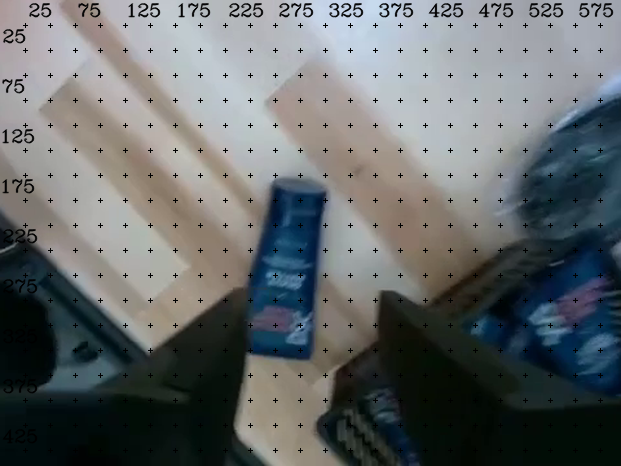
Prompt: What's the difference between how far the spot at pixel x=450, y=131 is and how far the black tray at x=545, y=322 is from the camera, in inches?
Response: approx. 1.3 in

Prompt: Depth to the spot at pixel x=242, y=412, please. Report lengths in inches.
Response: approx. 9.7 in

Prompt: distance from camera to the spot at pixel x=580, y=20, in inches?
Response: approx. 8.8 in

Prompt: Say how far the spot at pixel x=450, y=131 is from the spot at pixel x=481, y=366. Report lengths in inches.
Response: approx. 7.1 in

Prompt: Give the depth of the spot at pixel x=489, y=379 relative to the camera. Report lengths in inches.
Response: approx. 2.5 in

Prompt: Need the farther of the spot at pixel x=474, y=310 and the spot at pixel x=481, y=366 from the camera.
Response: the spot at pixel x=474, y=310

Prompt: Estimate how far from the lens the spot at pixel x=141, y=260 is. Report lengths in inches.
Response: approx. 8.7 in

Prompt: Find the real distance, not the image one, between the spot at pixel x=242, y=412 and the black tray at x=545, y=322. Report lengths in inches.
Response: approx. 6.6 in

